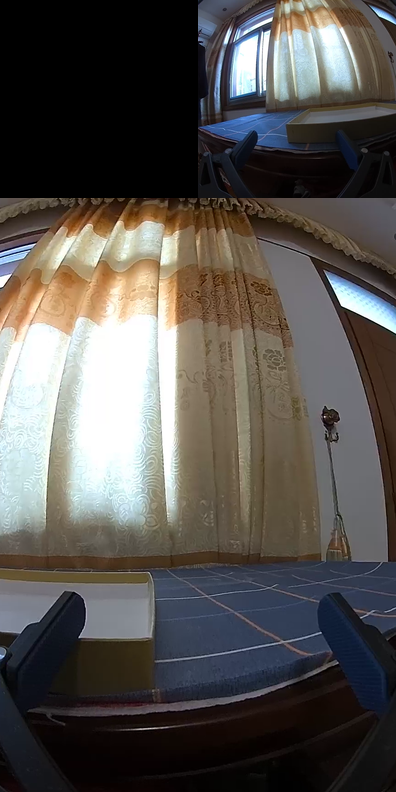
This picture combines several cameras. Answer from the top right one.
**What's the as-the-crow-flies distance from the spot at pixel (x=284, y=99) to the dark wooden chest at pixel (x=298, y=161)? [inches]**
25.0 in

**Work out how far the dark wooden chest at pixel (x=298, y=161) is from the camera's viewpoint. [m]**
0.099 m

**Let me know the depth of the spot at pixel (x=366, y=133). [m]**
0.102 m

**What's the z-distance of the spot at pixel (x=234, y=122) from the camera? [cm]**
34.3 cm

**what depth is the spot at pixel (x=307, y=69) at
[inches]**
26.3 in

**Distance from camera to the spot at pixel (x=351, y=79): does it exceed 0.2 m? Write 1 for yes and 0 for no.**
1

